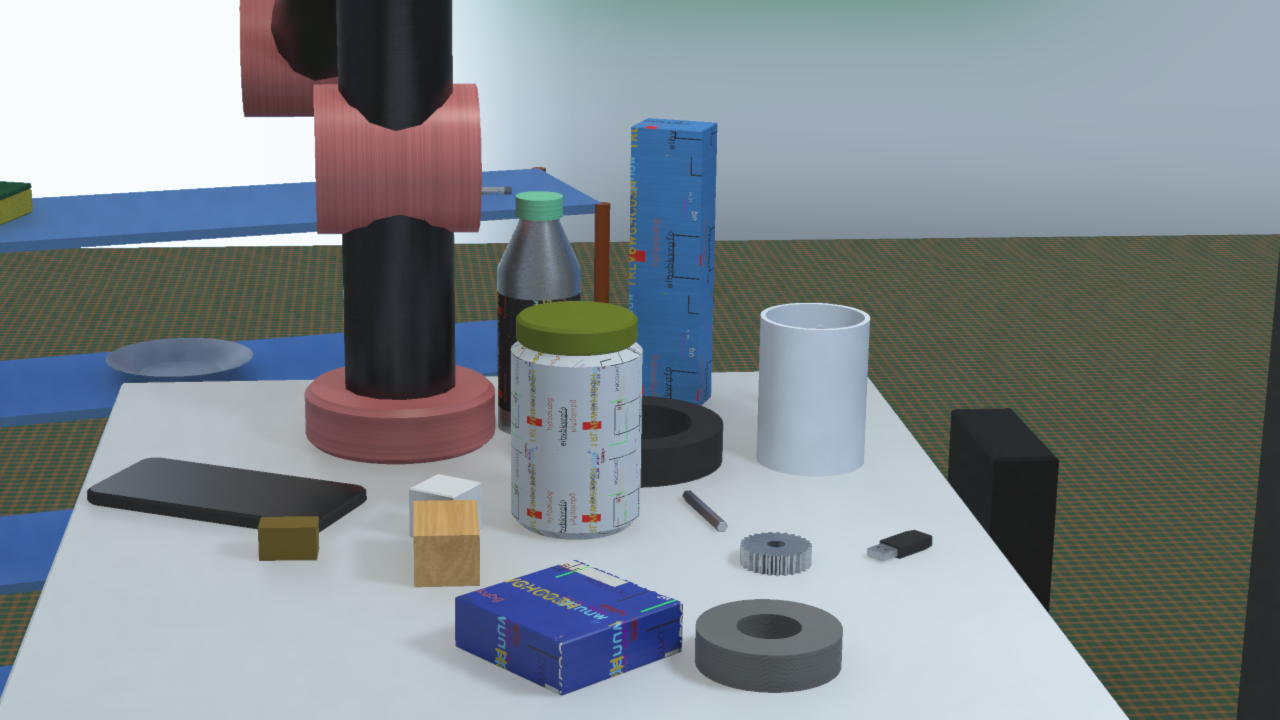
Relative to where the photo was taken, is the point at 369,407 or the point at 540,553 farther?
the point at 369,407

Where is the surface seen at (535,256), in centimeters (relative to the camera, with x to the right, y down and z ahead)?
(-6.6, -6.5, 140.9)

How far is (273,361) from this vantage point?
2.60 metres

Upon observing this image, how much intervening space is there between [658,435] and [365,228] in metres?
0.23

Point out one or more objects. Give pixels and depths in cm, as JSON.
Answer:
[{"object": "block", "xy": [288, 538], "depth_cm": 121.4}, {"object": "mug", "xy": [812, 388], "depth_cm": 135.3}]

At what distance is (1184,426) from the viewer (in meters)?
4.37

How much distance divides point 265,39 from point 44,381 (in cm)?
106.7

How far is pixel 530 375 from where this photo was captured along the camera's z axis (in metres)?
1.23

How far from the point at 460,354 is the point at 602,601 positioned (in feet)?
5.13

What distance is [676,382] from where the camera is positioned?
58.84 inches

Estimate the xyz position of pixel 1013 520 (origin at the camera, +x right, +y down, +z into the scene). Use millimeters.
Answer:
(496, 213, 2981)

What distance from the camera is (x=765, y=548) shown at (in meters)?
1.21

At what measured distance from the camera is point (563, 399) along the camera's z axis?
48.32 inches

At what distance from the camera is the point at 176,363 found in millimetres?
2572

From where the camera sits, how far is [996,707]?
1.04m

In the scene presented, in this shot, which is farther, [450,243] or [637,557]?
[450,243]

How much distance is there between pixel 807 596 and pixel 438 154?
0.36m

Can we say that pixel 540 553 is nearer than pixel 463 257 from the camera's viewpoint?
Yes
